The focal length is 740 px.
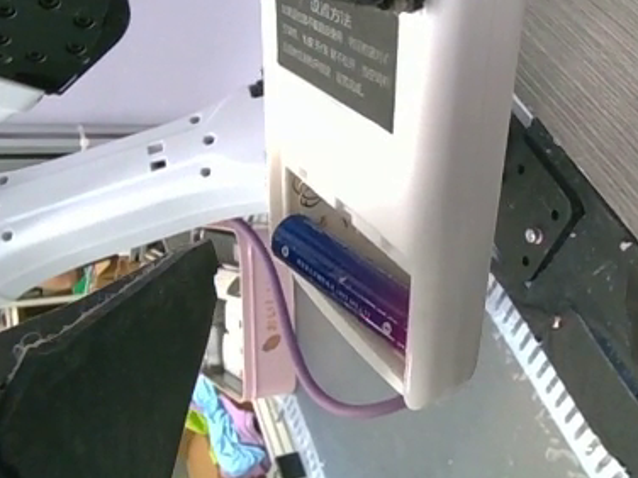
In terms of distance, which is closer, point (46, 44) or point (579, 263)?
point (46, 44)

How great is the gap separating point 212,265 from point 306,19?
0.06m

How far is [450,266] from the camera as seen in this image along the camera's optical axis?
102 millimetres

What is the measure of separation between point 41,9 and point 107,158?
0.17 metres

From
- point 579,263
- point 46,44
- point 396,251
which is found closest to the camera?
point 396,251

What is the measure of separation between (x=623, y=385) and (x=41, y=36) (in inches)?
12.72

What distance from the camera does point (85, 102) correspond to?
0.73m

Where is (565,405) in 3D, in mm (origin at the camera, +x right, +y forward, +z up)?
(147, 428, -100)

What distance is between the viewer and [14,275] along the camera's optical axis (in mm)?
422

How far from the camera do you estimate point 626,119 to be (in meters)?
0.37

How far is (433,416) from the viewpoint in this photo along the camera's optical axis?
1.856ft

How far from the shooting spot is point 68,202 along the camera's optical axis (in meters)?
0.41

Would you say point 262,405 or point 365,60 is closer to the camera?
point 365,60

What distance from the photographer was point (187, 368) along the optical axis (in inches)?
5.52

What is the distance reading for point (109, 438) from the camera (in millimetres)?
109

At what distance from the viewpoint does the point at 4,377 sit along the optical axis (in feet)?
0.29

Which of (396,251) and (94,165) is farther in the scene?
(94,165)

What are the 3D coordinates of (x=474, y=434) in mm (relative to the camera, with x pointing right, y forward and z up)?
(110, 516, -137)

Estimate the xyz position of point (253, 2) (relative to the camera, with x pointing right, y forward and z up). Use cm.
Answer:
(-6.1, 70.7, 22.8)

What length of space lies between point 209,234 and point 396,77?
0.80 meters

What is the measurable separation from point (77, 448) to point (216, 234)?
2.540ft

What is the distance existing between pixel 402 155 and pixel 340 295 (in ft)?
0.12

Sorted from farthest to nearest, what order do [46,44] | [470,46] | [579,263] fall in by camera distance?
[579,263] > [46,44] > [470,46]
